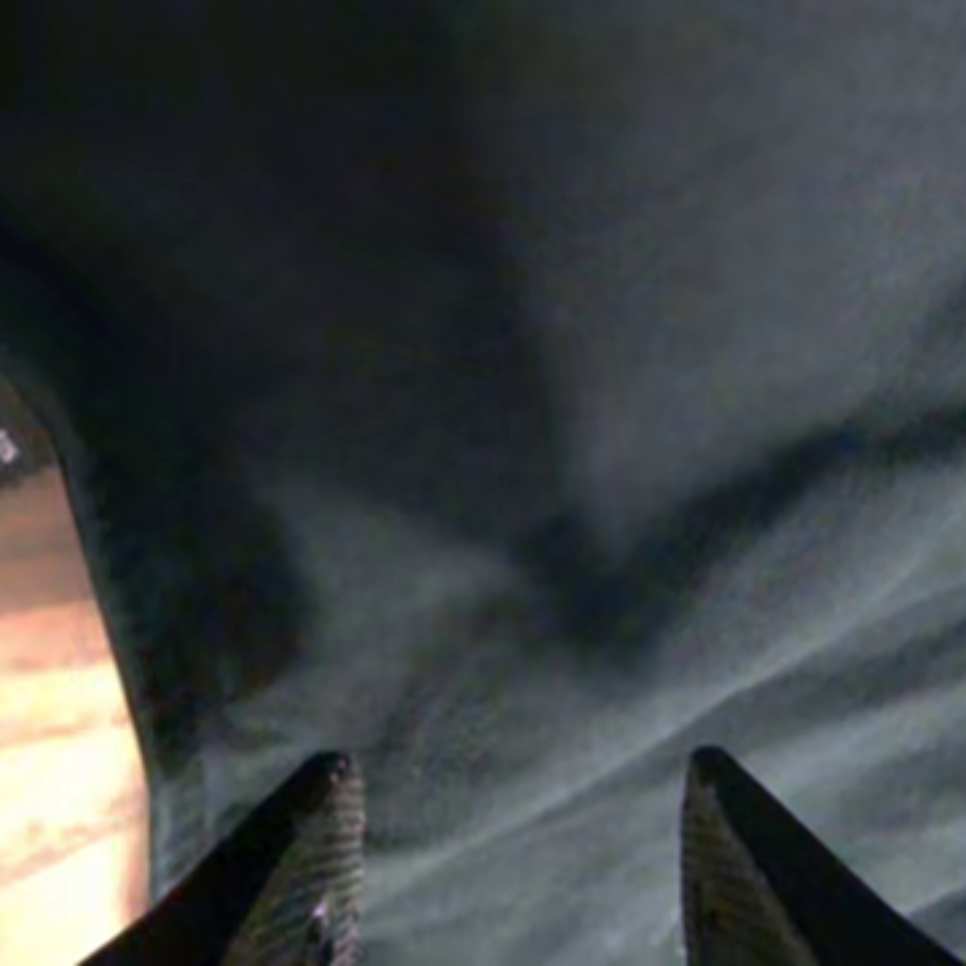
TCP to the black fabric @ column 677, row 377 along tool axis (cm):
3.4
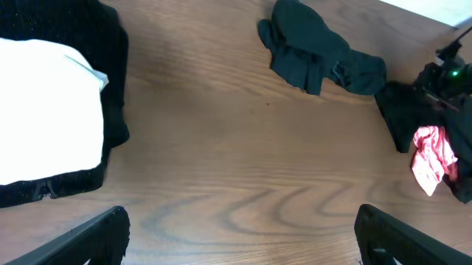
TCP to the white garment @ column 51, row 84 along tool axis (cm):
16.9
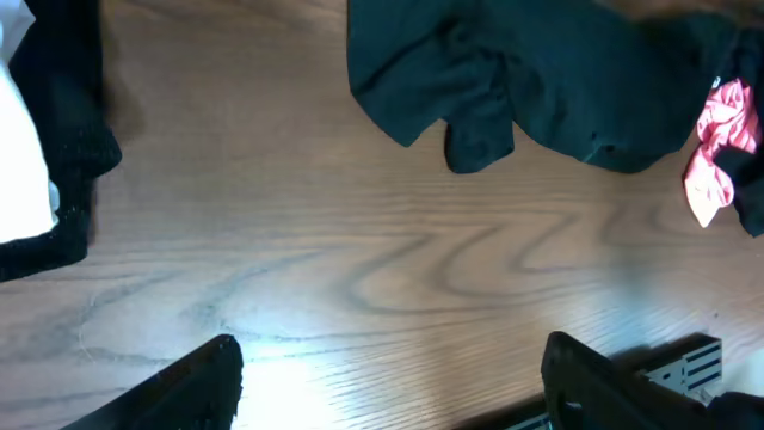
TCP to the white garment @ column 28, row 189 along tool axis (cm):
9.5
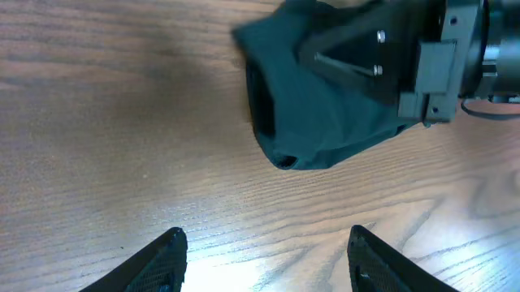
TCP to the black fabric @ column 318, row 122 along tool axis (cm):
16.3
